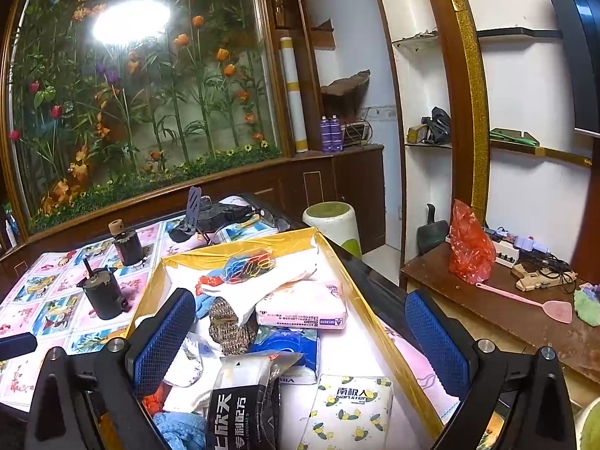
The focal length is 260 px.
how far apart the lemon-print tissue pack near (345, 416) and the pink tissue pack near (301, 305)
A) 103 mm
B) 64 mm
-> A
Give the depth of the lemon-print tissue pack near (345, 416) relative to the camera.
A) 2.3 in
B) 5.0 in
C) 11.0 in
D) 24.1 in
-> B
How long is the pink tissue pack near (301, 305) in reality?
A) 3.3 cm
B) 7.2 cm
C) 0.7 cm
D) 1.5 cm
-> B
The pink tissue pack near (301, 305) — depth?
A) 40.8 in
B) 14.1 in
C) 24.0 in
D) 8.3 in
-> D
